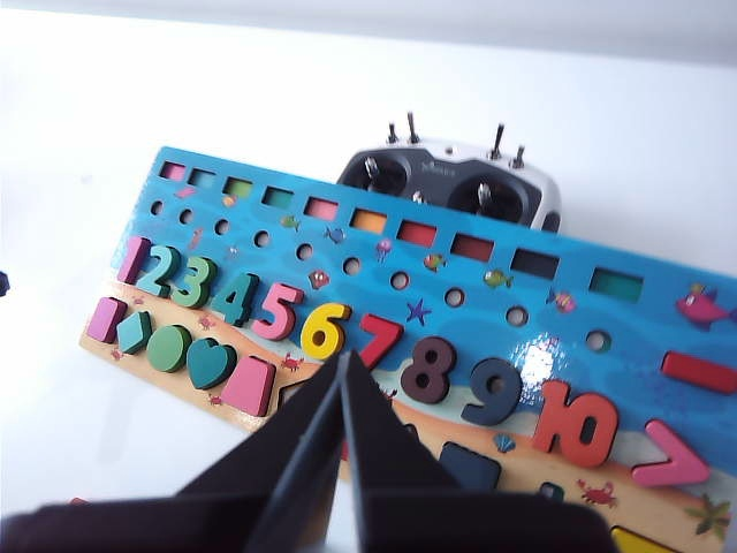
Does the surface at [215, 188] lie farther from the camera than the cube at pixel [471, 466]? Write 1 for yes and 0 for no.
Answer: 1
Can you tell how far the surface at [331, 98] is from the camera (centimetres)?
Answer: 49.6
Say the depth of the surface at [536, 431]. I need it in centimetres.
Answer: 27.1
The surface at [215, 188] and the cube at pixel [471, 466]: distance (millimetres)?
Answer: 268
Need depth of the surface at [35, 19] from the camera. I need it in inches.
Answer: 29.4
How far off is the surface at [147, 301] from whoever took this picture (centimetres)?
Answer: 39.8
